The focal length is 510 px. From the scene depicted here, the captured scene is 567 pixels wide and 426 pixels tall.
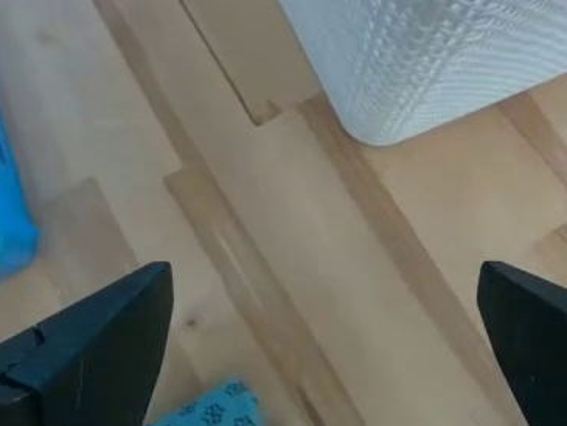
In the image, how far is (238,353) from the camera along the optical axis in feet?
0.80

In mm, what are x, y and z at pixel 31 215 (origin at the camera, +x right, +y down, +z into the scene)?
(-127, 1, 255)

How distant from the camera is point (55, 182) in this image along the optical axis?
26.0 centimetres

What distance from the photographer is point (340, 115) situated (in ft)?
0.83

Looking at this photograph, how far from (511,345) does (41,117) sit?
255 mm

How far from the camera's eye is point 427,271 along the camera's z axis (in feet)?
0.82

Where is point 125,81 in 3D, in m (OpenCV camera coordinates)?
(-0.085, -0.071, 0.272)

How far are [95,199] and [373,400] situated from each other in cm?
16.9

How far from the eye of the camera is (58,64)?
0.27 metres

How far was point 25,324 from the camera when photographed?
245 millimetres

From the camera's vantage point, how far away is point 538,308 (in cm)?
8.5

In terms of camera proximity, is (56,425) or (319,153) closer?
(56,425)

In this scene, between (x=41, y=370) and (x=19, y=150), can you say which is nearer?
(x=41, y=370)

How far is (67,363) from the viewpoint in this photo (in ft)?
0.21

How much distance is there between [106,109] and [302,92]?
0.343ft

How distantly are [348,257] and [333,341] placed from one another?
0.04 metres

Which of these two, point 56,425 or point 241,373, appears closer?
point 56,425

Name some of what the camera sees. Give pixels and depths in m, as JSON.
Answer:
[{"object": "bin", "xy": [457, 22], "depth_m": 0.131}]
